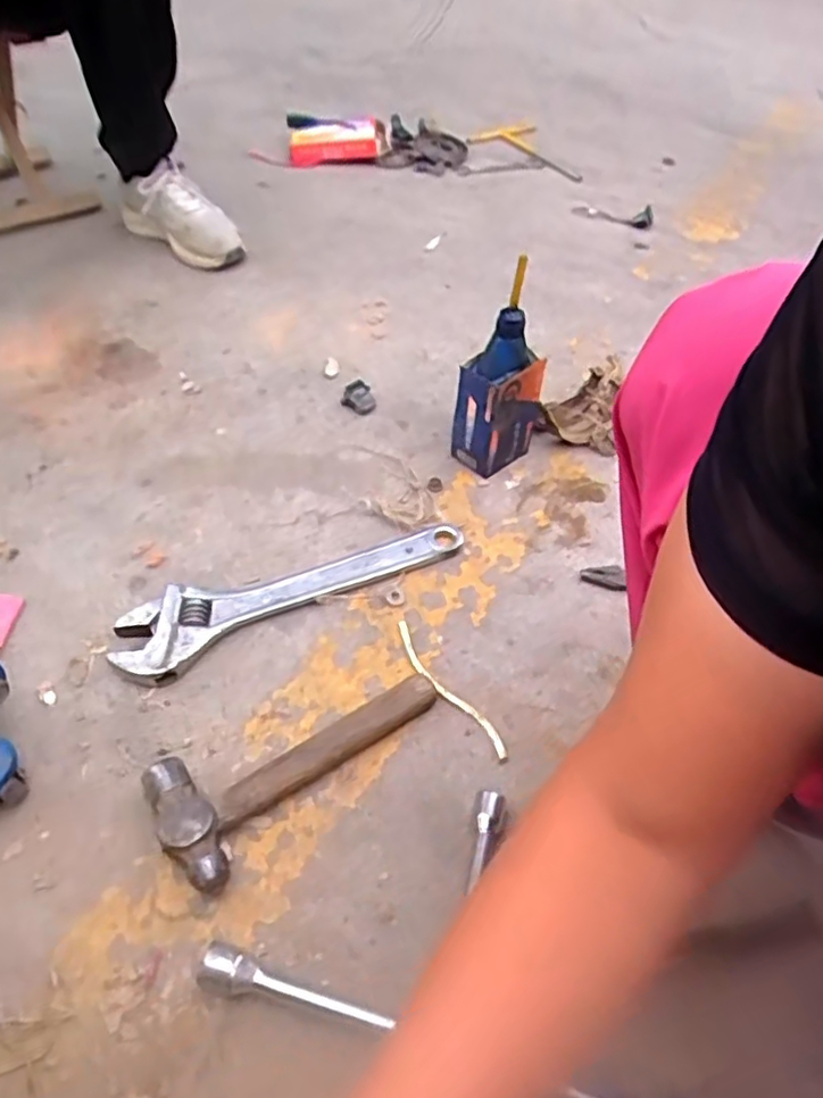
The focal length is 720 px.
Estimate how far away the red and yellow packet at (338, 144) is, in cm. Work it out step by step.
Edges: (288, 142), (388, 142)
Real span across the line of sight ≈ 20.4 cm
Apparent span = 388 - 288 = 100 px
Depth = focal length · real span / apparent span = 720 · 20.4 / 100 = 146.9 cm
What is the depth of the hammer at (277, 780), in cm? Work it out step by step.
Edges: (188, 880), (424, 678)
Real span across the line of sight ≈ 26.2 cm
Apparent span = √((424 - 188)² + (880 - 678)²) = 311 px
Depth = focal length · real span / apparent span = 720 · 26.2 / 311 = 60.7 cm
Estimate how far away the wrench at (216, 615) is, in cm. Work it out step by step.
Edges: (116, 670), (452, 525)
Real span across the line of sight ≈ 36.7 cm
Apparent span = √((452 - 116)² + (670 - 525)²) = 366 px
Depth = focal length · real span / apparent span = 720 · 36.7 / 366 = 72.2 cm
